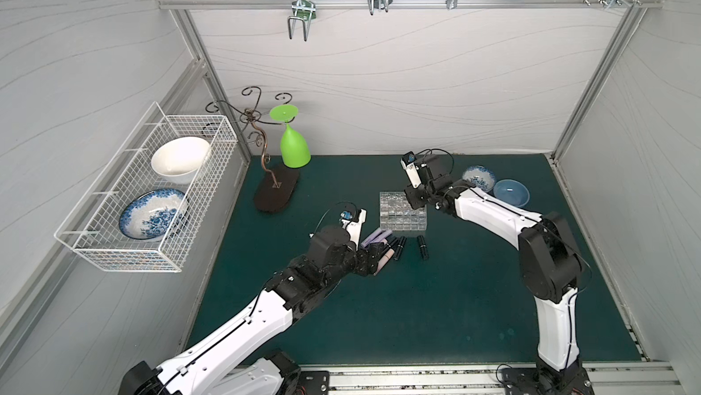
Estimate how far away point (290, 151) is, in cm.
93.2
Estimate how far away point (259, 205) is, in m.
1.07
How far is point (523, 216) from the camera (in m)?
0.58
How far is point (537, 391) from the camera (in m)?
0.74
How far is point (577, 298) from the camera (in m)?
0.59
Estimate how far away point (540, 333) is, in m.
0.66
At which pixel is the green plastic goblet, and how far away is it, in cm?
(295, 153), 94.4 cm
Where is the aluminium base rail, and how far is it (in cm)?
(352, 390), 75.7 cm
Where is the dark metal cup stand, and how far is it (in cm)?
(273, 194), 110.1 cm
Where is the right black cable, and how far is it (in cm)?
(496, 371), 74.4 cm
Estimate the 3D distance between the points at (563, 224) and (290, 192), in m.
0.84
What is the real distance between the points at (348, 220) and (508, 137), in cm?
79.4
